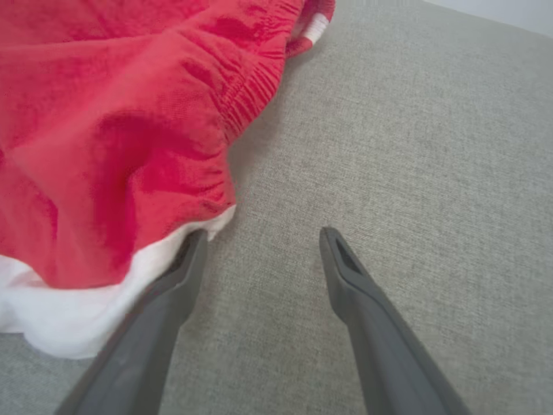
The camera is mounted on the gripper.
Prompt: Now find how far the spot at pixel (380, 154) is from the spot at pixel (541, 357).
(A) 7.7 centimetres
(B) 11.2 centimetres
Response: B

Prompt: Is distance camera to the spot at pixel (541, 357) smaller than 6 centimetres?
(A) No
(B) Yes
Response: A

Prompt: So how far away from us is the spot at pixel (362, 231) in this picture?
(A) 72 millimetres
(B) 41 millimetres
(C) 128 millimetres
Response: C

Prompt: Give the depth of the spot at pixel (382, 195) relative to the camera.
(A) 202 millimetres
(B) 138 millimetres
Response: B

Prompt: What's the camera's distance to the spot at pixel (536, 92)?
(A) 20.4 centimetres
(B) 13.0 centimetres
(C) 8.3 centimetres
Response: A

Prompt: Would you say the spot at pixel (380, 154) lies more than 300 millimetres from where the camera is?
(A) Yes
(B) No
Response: B

